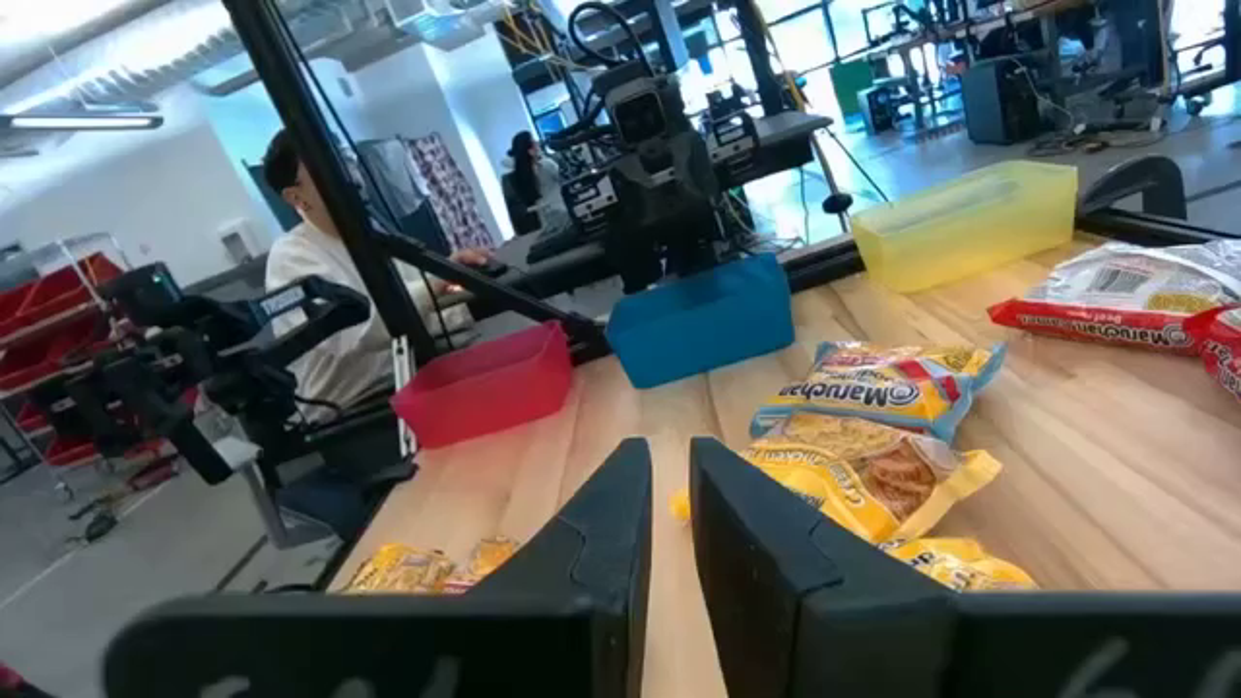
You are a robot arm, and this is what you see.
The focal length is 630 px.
the on-screen vertical direction for getting the yellow packet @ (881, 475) to the blue tray @ (695, 326) is up
Answer: to be horizontally centred in the photo, the yellow packet moves left.
Along the camera's depth axis, the blue tray @ (695, 326) relative to the yellow packet is farther.
